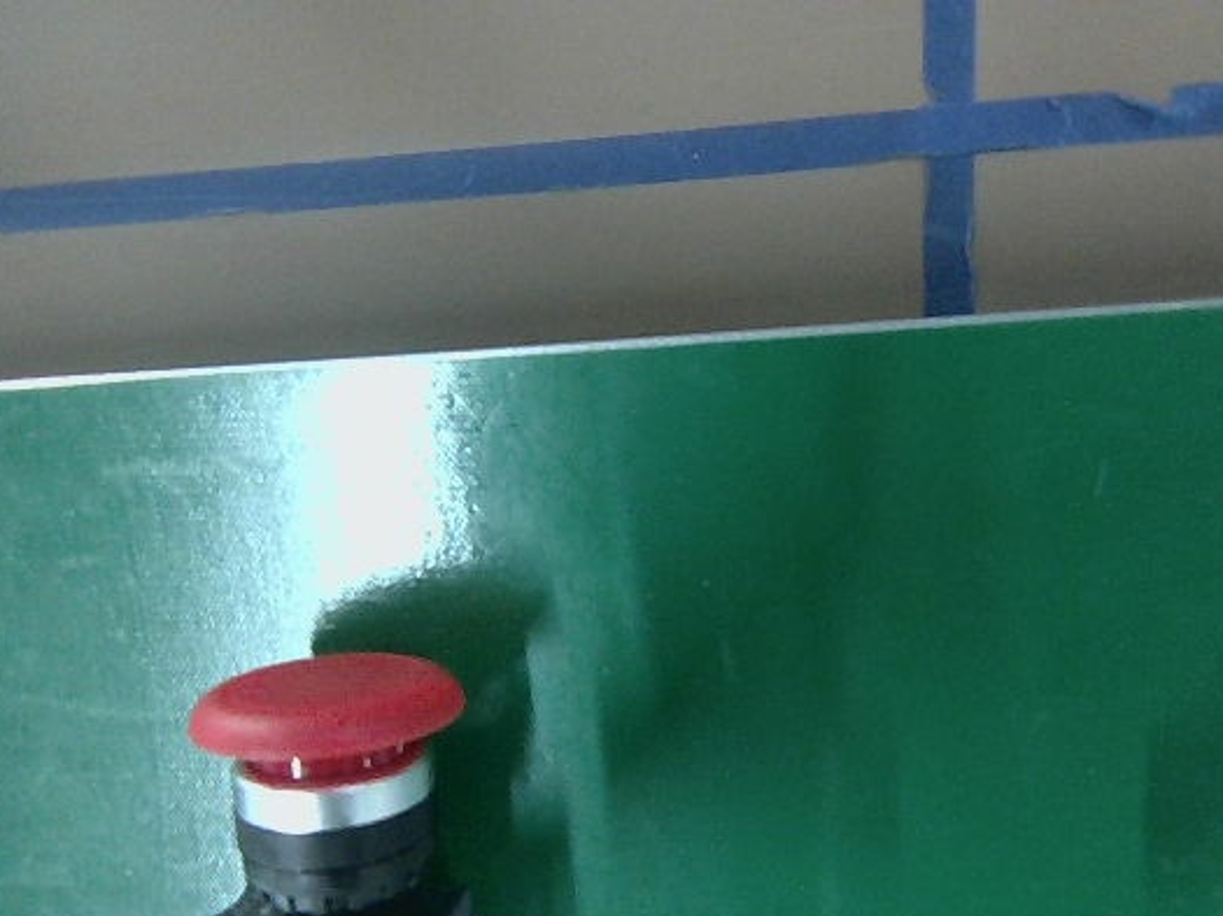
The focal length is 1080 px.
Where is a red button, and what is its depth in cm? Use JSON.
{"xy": [345, 705], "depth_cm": 15.5}
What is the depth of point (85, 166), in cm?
24.5
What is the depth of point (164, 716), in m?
0.18
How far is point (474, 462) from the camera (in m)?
0.17
